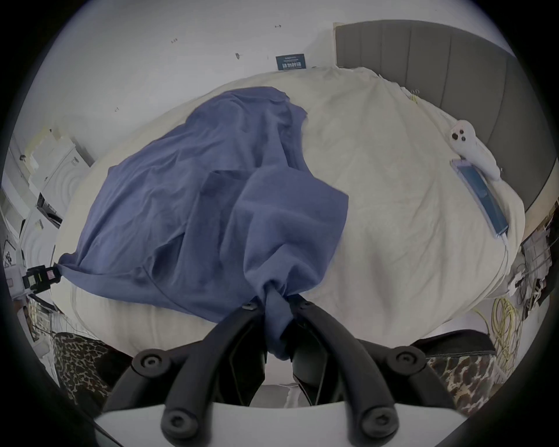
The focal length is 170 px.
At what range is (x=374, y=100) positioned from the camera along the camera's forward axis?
0.875 feet

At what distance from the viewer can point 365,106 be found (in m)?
0.256

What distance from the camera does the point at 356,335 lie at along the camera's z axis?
0.106 meters

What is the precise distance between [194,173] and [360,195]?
22.2cm

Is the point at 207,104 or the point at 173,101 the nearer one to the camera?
the point at 207,104

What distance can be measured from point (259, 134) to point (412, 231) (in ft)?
0.823

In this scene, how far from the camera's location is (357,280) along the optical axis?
12.7 centimetres

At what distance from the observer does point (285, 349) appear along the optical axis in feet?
0.272

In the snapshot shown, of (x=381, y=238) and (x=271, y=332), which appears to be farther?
(x=381, y=238)

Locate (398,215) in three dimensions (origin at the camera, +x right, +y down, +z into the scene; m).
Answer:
(0.125, -0.009, 0.146)

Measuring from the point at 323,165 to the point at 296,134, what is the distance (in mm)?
71

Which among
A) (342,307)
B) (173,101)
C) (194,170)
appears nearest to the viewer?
(342,307)

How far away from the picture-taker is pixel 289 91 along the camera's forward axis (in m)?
0.366

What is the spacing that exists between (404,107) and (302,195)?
0.380 metres

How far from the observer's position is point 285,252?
0.381 ft

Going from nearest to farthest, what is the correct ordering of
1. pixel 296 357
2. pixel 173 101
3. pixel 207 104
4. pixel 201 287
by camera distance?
pixel 296 357 → pixel 201 287 → pixel 207 104 → pixel 173 101

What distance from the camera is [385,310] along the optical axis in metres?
0.110

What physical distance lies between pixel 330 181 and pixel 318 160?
0.131 ft

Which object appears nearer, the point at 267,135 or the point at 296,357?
the point at 296,357

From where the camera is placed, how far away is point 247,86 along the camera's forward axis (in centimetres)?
51.2

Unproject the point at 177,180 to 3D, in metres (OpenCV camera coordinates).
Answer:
(-0.161, -0.068, 0.221)

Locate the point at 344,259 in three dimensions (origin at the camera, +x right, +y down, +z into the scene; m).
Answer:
(0.058, 0.031, 0.138)

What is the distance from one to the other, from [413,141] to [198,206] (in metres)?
0.347
